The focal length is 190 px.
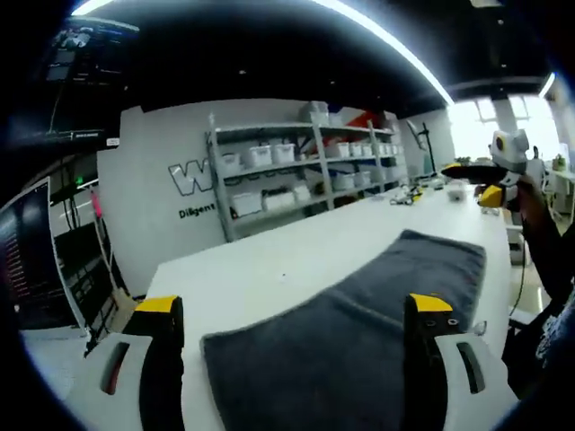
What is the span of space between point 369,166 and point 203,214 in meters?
3.572

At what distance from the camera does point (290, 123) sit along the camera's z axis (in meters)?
2.395

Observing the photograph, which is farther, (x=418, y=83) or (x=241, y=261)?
(x=418, y=83)

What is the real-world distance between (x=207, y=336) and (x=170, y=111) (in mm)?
2968

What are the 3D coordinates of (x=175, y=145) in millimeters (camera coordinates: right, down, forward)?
(-1602, -958, 2184)

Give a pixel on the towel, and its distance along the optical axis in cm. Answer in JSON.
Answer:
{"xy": [359, 323], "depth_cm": 28.9}

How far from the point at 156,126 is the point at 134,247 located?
1700 millimetres

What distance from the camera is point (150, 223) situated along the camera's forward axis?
2.025 m

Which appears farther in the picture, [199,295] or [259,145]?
[259,145]

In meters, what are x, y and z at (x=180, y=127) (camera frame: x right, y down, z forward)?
(-1.583, -1.242, 2.194)

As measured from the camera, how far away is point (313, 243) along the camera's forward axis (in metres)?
0.787

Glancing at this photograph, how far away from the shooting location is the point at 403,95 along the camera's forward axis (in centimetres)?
333.6

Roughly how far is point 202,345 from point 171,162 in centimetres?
259.4

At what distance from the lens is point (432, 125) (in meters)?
4.088

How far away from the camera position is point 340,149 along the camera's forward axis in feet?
9.668

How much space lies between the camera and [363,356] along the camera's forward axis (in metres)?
0.213

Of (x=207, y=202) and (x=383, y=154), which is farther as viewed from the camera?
(x=383, y=154)

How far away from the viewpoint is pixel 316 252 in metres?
0.687
